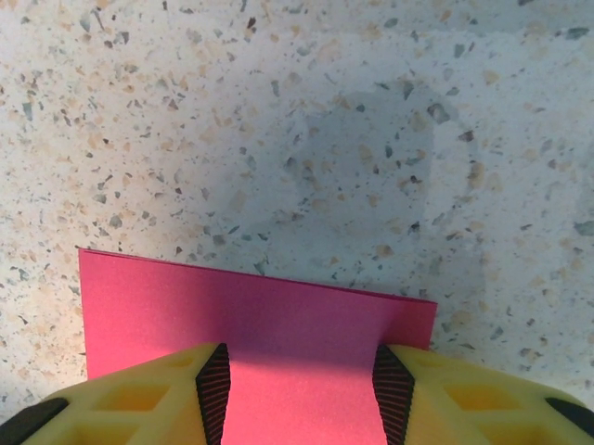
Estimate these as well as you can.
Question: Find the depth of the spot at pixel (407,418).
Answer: 3 inches

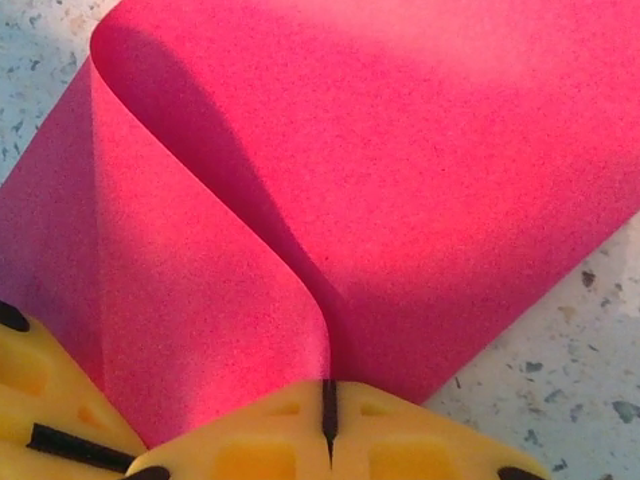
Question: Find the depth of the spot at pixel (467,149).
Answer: 3 inches

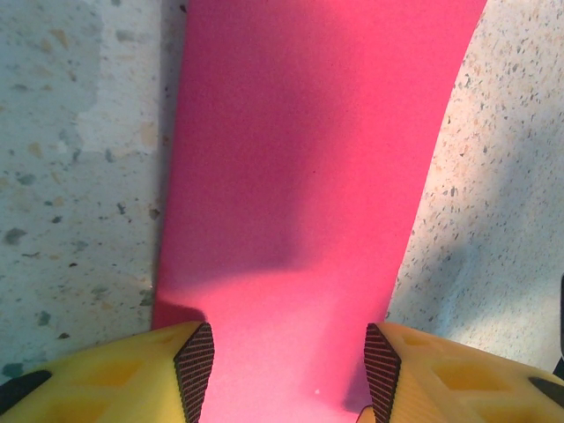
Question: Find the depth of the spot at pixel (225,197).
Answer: 3 inches

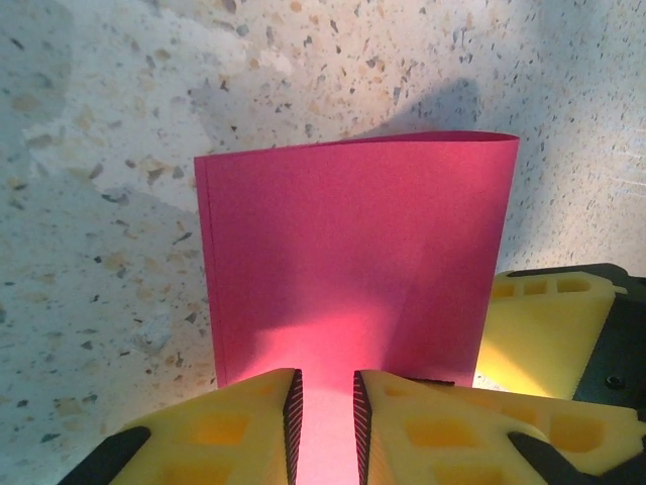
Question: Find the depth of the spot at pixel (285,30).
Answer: 3 inches

